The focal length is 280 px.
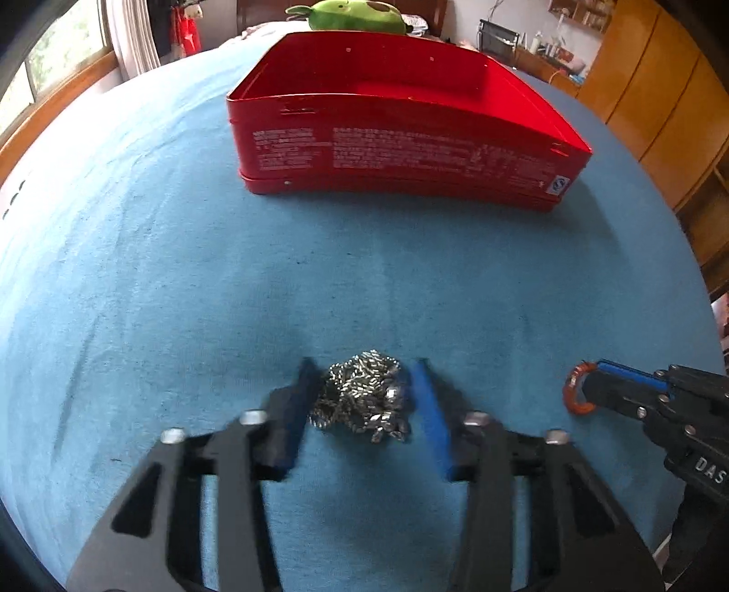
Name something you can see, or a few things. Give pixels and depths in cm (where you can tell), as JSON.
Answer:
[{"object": "bunched silver chain", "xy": [361, 400]}, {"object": "blue cloth", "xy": [182, 273], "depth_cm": 13.6}]

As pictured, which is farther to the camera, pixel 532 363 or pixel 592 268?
pixel 592 268

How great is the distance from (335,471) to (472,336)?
0.095 metres

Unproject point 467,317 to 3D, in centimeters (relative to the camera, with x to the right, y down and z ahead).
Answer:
(5.5, 0.9, 14.3)

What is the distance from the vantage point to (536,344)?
5.54 inches

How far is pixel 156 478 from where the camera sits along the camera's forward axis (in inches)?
1.84

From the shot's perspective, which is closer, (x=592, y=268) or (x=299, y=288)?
(x=299, y=288)

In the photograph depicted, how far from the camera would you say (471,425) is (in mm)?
74

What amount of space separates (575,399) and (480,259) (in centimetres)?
10.1

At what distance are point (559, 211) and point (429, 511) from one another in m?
0.249

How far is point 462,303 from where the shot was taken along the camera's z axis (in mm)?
146

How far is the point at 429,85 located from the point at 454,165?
23.0cm

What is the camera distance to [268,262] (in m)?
0.144

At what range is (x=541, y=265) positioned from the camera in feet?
0.544

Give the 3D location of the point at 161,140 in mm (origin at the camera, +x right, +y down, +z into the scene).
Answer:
(-208, -163, 193)

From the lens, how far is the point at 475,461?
0.062 metres

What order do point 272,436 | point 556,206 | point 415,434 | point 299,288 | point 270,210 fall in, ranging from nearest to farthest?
point 272,436 → point 415,434 → point 299,288 → point 270,210 → point 556,206

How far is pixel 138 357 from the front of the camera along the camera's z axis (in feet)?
0.367
